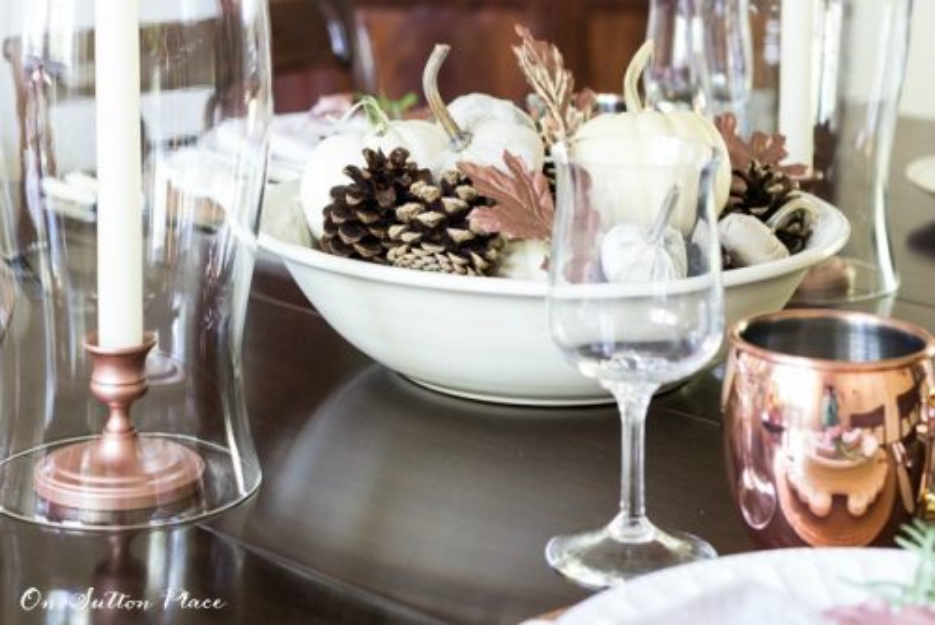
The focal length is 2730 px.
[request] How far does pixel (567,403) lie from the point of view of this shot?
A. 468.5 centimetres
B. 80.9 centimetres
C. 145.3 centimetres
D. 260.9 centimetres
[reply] C.
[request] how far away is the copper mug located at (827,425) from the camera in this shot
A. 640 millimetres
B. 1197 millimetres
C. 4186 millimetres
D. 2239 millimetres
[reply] B.
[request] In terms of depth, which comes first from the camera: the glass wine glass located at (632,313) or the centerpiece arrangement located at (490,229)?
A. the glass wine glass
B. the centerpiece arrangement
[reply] A.
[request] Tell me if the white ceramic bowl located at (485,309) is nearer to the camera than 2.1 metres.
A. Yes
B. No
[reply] A.
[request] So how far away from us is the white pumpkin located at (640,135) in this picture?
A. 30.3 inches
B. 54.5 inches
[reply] B.
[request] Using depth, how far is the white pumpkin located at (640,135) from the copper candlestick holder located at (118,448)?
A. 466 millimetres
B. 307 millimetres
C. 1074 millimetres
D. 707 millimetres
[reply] B.
